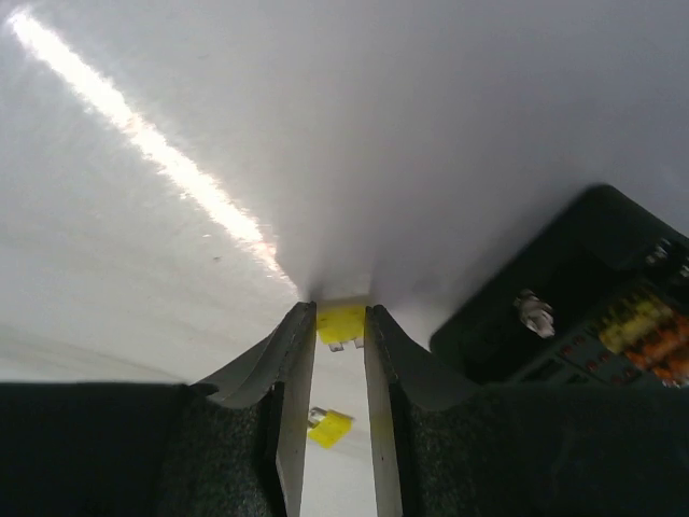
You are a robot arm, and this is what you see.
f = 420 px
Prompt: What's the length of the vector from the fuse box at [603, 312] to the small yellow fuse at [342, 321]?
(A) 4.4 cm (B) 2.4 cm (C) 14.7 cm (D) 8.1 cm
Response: (D)

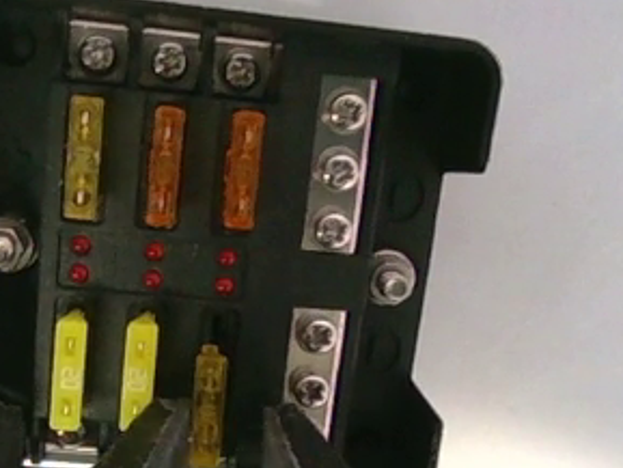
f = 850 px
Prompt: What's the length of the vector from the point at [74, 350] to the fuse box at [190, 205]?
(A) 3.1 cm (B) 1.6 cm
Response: (A)

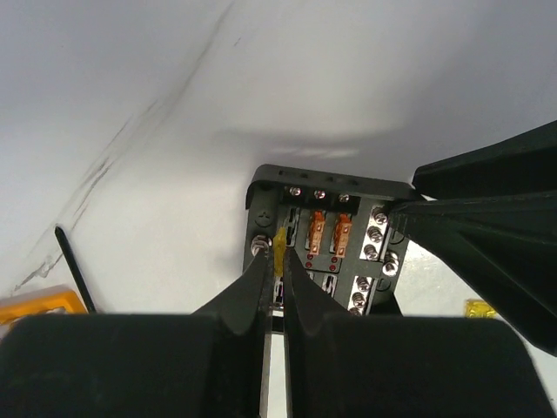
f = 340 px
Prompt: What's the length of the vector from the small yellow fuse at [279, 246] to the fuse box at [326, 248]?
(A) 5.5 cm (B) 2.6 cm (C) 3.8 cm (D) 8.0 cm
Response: (C)

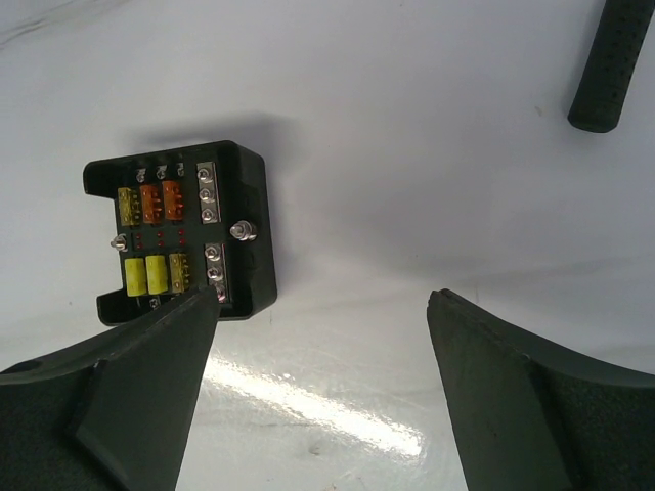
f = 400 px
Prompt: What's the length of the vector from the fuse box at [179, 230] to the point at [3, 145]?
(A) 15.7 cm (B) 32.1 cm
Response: (A)

